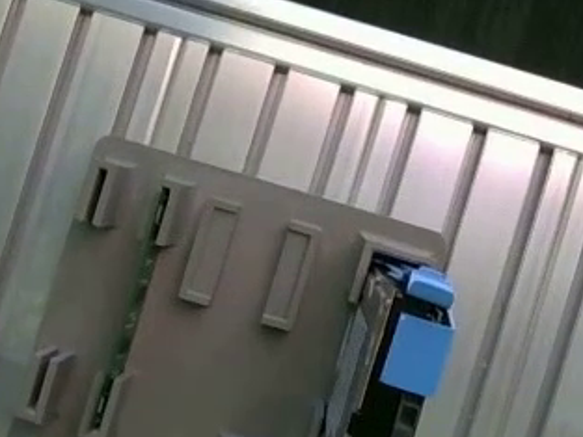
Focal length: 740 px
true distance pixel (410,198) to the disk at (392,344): 0.172 m.
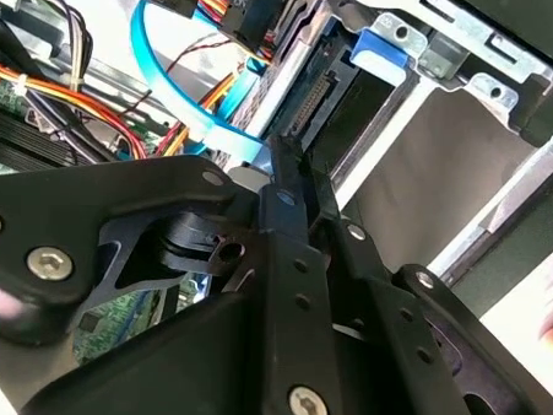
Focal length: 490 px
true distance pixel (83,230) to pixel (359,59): 0.096 m.
